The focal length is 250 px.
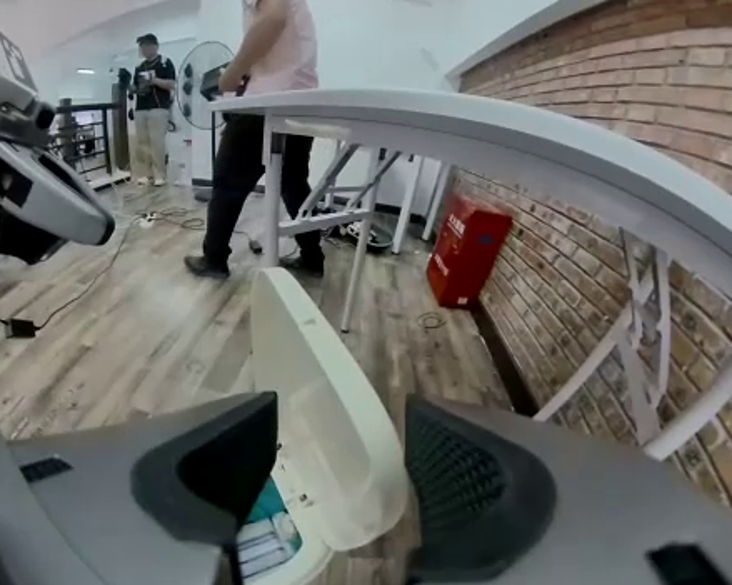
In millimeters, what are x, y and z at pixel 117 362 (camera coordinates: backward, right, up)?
(-608, -840, -261)

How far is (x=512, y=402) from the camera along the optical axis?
851 mm

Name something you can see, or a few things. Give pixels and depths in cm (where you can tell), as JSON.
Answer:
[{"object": "lid", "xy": [315, 389]}, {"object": "person", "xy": [265, 72]}, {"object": "red box", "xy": [467, 254], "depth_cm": 115.2}]

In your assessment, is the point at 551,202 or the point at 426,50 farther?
the point at 426,50

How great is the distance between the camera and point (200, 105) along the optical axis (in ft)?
5.232

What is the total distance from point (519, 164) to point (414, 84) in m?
2.430

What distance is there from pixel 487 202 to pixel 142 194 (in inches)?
123.05

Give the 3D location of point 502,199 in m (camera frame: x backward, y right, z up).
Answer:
(-1.143, 0.700, 0.460)

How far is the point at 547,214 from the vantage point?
82.4cm

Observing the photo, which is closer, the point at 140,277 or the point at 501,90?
the point at 140,277

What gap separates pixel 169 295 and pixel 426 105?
1233 mm

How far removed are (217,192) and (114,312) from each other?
0.698 m

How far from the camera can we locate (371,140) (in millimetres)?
277

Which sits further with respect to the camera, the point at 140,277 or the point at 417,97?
the point at 140,277

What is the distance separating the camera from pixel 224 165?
33.43 inches

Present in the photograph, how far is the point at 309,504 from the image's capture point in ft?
0.709

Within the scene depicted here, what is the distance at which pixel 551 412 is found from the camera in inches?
22.80

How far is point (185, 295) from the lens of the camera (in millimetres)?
960
